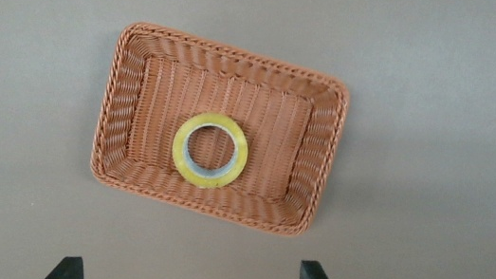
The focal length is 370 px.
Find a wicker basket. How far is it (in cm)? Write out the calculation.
Pixel: (171, 76)
Opposite edges: (104, 97), (330, 163)
Apparent span = sqrt((330 - 104)^2 + (163 - 97)^2) = 235 px
Physical span ≈ 34.3 cm
Distance = focal length * physical span / apparent span = 370 * 34.3 / 235 = 54.0 cm
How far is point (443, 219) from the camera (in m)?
0.61
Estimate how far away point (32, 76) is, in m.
0.59
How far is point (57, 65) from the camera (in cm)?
59.2
